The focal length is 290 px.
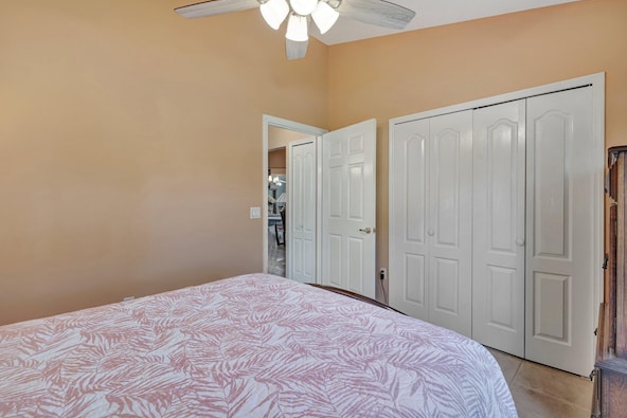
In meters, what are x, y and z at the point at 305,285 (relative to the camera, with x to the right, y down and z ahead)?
(-0.05, 0.46, 1.76)

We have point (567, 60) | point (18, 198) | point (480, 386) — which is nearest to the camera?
point (480, 386)

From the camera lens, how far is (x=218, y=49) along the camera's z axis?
2.56 m

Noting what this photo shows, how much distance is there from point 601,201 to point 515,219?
1.61ft

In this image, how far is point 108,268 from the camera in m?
2.02

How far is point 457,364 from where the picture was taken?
92 cm

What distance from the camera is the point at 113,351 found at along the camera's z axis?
3.23ft

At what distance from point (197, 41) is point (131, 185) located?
1.31m

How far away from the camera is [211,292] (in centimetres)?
160

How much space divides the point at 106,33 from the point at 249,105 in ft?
3.77

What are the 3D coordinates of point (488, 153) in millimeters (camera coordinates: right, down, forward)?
(1415, -445, 2372)

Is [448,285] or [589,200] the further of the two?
[448,285]

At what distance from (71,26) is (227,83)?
3.56ft

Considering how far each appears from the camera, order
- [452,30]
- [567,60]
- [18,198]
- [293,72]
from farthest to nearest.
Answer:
1. [293,72]
2. [452,30]
3. [567,60]
4. [18,198]

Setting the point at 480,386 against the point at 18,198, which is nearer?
the point at 480,386

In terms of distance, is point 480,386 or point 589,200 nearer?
point 480,386

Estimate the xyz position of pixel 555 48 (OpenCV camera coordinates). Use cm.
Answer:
(173, -115, 209)

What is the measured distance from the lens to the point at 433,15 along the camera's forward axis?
2486 millimetres

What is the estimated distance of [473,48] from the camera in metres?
2.47

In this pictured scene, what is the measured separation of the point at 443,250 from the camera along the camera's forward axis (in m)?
2.66

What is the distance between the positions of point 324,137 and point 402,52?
3.84 ft

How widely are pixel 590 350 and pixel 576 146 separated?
138cm

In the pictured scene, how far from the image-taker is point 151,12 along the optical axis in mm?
2173
